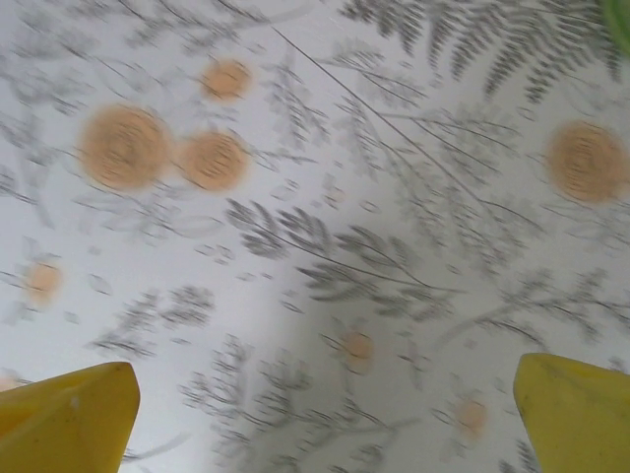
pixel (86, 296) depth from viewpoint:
7 inches.
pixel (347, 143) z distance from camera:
7 inches.
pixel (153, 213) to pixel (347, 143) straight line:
4 inches.
